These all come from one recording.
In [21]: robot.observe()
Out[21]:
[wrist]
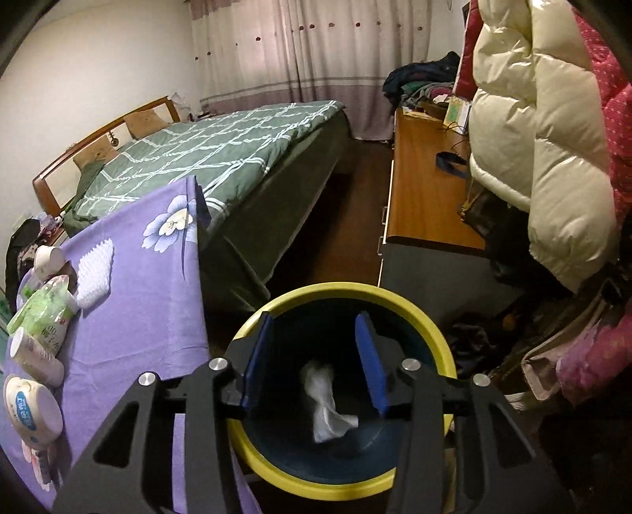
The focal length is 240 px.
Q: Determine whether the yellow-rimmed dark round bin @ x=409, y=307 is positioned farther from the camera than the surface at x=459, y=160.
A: No
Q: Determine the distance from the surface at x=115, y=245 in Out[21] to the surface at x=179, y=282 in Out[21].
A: 8.8 inches
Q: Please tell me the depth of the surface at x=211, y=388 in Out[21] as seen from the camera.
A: 2.4 inches
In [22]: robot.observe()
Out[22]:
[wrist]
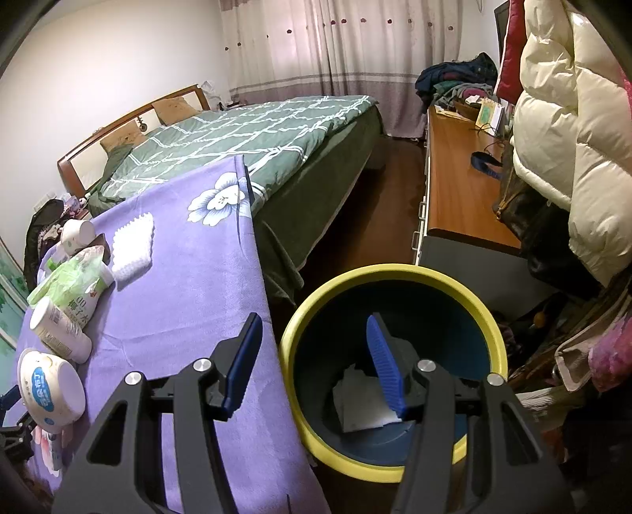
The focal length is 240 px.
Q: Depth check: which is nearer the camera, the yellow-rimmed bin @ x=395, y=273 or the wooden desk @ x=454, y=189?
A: The yellow-rimmed bin
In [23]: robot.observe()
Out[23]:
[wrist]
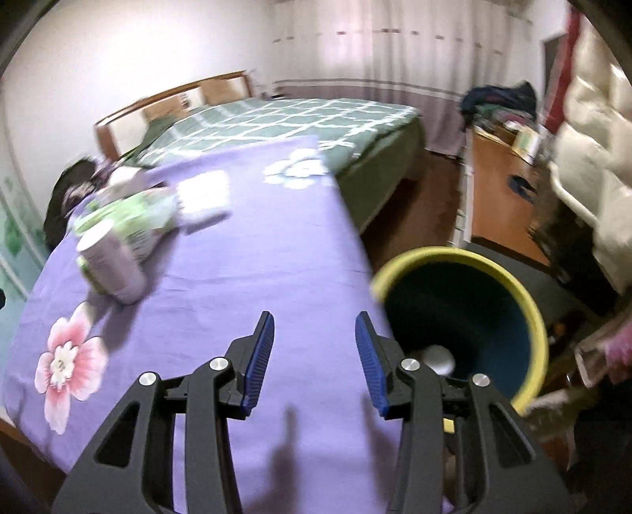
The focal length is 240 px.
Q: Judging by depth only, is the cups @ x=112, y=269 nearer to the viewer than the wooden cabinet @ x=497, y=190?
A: Yes
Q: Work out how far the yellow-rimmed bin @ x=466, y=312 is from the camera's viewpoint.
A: 12.0 inches
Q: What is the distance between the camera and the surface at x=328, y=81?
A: 99.1 inches
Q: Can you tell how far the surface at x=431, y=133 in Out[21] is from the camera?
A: 42.0 inches
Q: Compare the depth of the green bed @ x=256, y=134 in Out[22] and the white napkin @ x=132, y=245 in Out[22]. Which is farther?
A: The green bed
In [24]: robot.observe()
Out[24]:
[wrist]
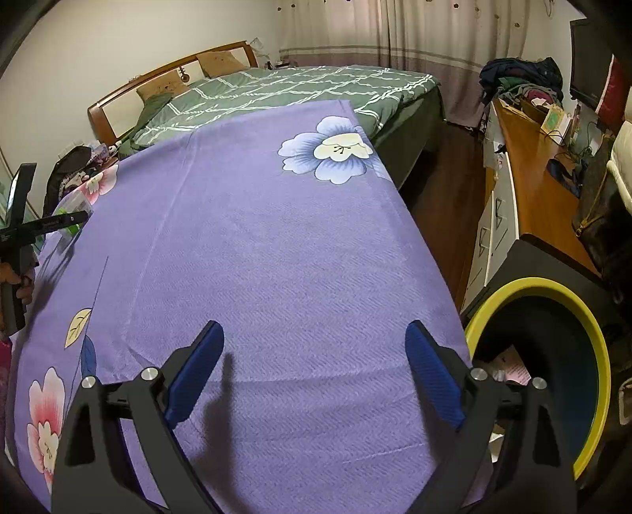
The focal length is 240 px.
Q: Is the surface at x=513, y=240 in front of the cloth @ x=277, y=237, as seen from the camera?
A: No
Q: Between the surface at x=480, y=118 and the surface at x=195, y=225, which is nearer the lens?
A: The surface at x=195, y=225
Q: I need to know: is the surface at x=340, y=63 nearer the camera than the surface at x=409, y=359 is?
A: No
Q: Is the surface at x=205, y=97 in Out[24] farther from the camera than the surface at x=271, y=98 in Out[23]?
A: No
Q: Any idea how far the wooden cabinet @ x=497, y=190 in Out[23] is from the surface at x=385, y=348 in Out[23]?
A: 35.5 inches
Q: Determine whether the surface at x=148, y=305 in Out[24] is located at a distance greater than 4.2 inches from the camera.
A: Yes
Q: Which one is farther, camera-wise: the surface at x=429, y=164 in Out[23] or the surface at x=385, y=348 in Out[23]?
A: The surface at x=429, y=164 in Out[23]
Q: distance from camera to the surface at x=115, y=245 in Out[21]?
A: 13.0 inches
